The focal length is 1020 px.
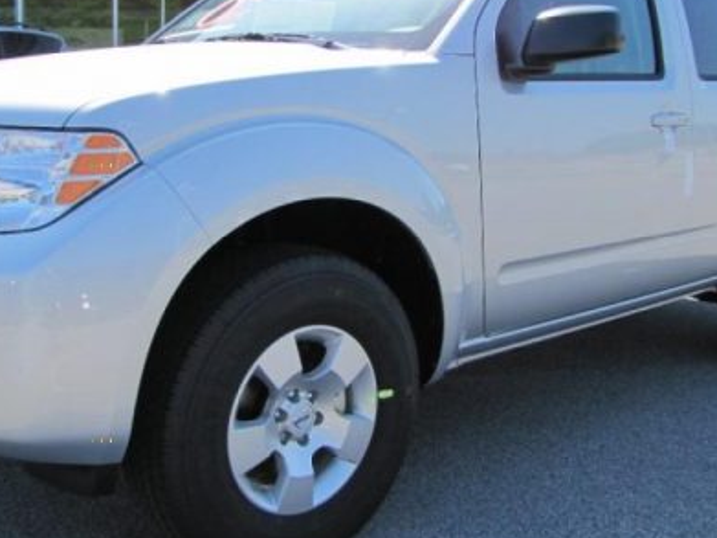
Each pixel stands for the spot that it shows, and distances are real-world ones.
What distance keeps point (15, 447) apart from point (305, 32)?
1.65m

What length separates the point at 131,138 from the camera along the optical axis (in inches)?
90.2

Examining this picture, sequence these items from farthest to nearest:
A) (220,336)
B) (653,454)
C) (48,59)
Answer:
(653,454) → (48,59) → (220,336)

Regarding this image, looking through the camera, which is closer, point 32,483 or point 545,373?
point 32,483

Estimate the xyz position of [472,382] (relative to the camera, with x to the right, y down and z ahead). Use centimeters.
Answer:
(49, 49, 449)

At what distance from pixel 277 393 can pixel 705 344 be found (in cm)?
328

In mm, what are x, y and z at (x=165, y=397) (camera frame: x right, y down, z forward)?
(-446, 297, 2364)

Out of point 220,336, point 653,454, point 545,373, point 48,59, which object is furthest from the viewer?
point 545,373

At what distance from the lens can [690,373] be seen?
4700mm

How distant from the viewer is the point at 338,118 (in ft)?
8.79

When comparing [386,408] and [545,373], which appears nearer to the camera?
[386,408]

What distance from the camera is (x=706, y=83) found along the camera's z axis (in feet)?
13.0

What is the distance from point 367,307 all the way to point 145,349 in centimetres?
65

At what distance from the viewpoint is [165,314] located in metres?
2.44

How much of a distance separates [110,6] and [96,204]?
14.7 m

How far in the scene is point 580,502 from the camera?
10.6 feet

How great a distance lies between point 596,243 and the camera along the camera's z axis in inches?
137

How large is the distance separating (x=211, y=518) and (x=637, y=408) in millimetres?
2276

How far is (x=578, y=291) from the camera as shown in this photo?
3.47 m

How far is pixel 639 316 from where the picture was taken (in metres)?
5.81

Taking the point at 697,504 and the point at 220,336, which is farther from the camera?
the point at 697,504

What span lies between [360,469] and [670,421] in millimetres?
1729

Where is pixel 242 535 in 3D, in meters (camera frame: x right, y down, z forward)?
(-0.28, 0.65, 2.52)
